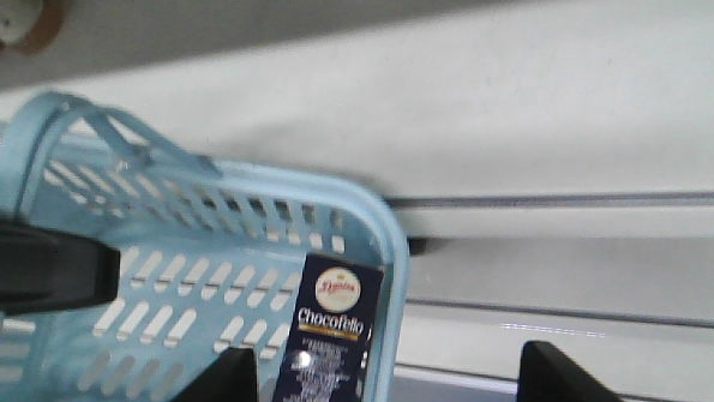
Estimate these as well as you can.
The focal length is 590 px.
1. What advance is still needed to bring the fingertips level with the basket handle located at (x=46, y=118)?
15.2cm
2. How far should the hand move laterally to line up with the basket handle located at (x=46, y=118)?
14.0cm left
